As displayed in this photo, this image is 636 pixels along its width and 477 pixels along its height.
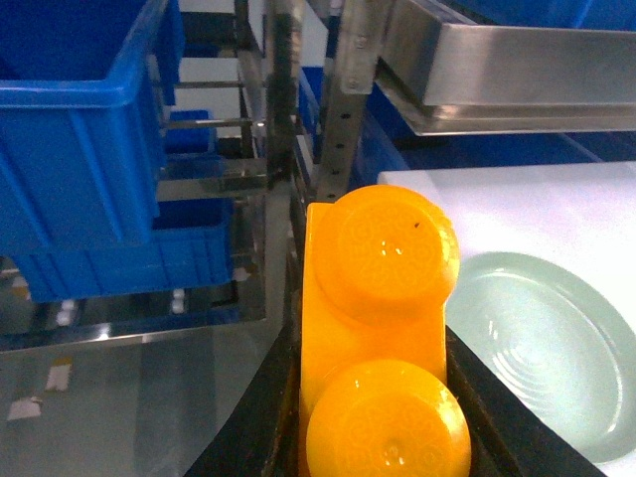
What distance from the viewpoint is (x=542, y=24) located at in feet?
1.192

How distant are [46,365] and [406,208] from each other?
1.216 metres

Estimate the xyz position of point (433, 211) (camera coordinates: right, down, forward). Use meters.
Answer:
(0.019, -0.007, 0.076)

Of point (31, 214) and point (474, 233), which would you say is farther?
point (474, 233)

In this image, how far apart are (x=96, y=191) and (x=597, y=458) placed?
434 millimetres

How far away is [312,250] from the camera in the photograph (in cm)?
8.0

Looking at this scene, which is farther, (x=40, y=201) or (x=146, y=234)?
(x=146, y=234)

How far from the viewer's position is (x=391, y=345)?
0.078 metres

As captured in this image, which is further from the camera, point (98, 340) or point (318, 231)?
point (98, 340)

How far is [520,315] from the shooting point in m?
0.365

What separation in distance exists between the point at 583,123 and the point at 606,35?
0.340 ft

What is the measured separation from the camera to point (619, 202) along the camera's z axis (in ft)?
1.640

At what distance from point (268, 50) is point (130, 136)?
0.198 metres

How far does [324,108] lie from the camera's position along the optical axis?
525 millimetres

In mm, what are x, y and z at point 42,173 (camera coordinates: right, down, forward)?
(-225, -59, 312)

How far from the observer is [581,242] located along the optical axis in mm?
444

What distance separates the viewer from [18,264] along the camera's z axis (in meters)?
0.727
